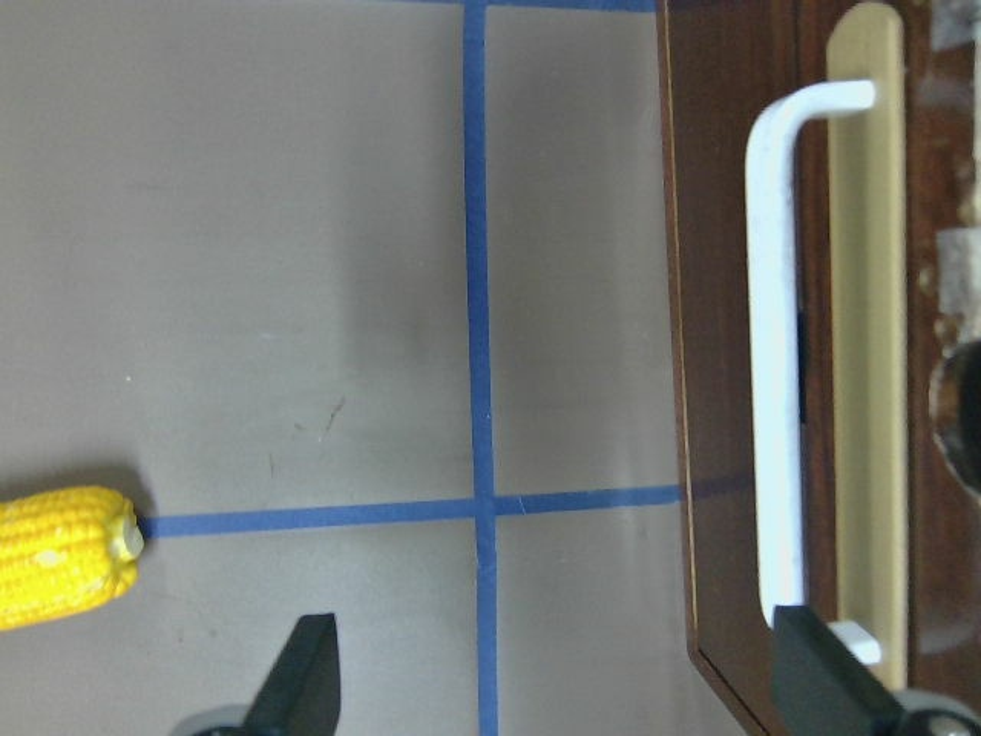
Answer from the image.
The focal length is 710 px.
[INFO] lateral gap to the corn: Left: 18.4 centimetres.
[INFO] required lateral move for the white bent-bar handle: Right.
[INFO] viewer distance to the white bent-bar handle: 19.6 centimetres.
